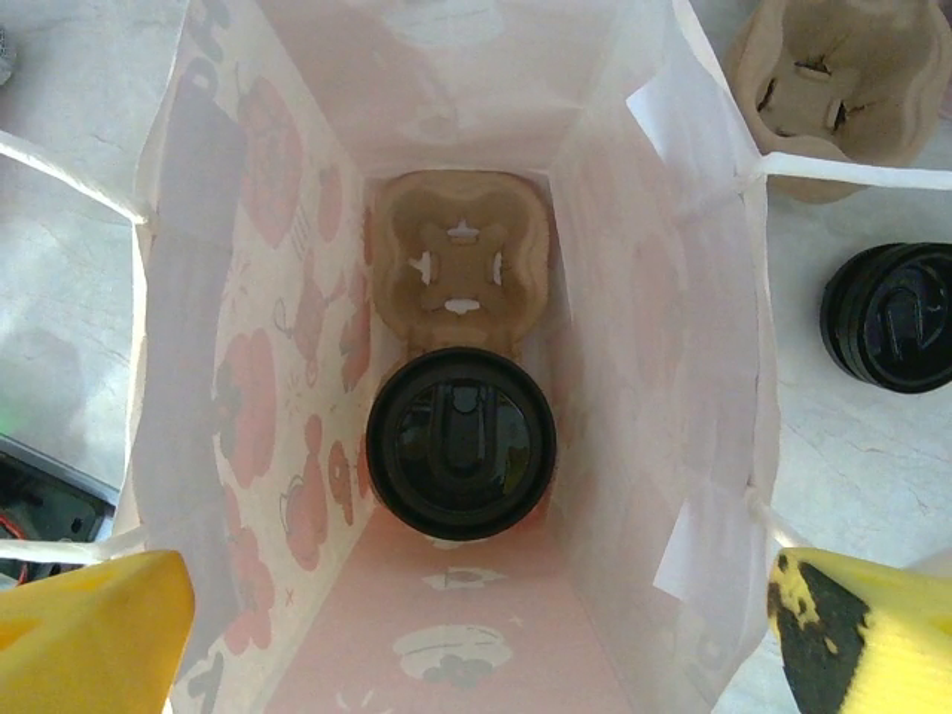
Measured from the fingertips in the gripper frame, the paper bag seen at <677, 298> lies 6.2 centimeters right, 1.1 centimeters up and 10.0 centimeters forward.
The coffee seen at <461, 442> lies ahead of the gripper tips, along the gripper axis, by 15.0 centimeters.
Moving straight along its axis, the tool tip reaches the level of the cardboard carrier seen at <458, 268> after 30.1 centimeters.
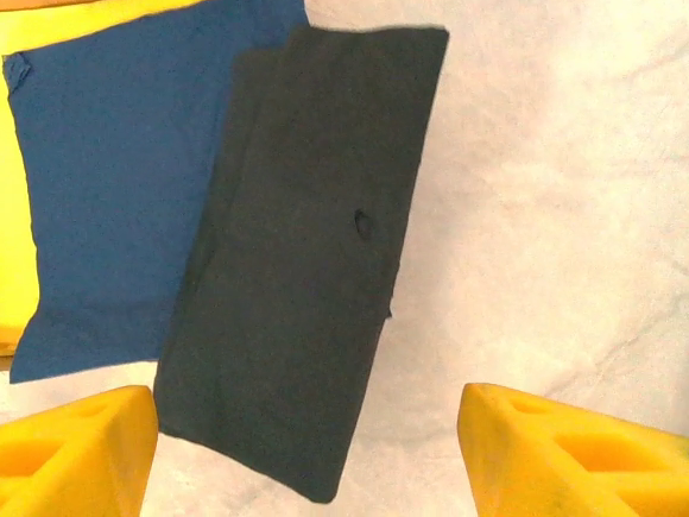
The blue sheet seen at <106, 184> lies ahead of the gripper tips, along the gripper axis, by 18.6 centimeters.
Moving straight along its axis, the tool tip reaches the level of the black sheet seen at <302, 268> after 11.0 centimeters.
